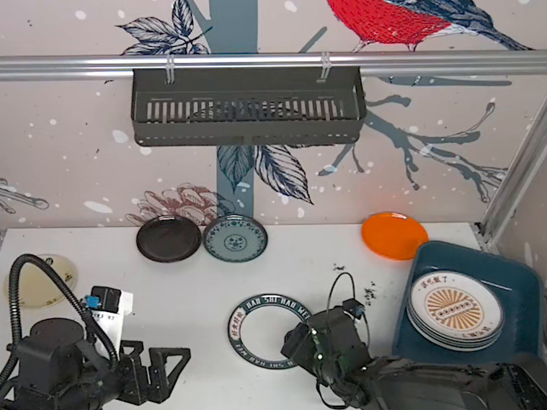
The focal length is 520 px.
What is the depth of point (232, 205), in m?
1.229
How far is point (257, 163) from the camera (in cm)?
114.3
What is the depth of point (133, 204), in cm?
121.9
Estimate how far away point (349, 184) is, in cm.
119.1
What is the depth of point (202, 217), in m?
1.250
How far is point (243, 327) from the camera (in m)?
1.055
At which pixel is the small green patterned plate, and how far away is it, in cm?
(230, 236), 121.1 cm
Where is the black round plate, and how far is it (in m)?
(166, 239), 1.302 m
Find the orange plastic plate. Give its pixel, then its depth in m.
(398, 236), 1.205 m
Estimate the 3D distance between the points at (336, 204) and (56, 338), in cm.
84.4
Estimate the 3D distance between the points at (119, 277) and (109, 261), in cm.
5.8
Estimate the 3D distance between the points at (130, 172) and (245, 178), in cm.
25.6
